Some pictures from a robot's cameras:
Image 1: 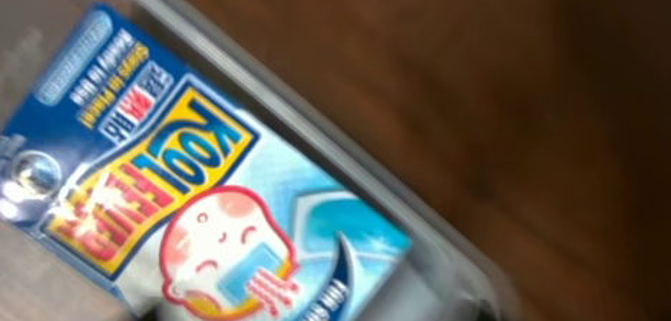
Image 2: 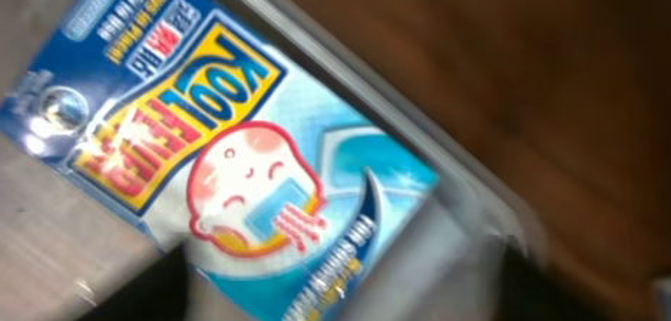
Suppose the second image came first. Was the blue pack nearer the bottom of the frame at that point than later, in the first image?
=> No.
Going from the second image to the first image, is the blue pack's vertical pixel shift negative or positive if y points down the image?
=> Positive.
